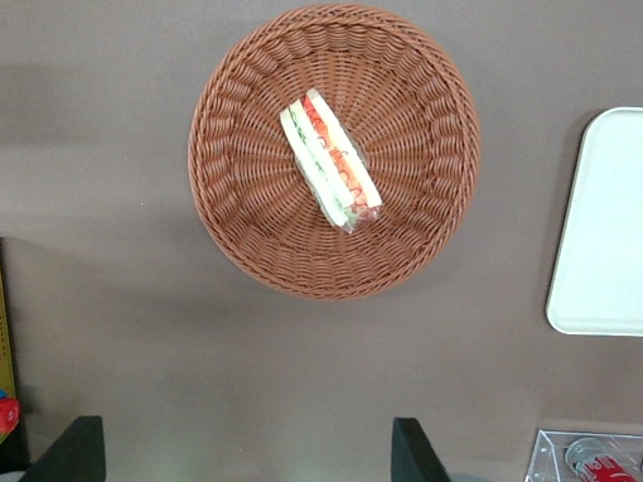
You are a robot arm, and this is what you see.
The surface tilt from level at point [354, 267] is 53 deg.
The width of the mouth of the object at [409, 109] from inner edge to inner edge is 10.7in.
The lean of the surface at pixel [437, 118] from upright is 28 deg.
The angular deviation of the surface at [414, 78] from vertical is 28 deg.
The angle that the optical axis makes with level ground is 74 deg.
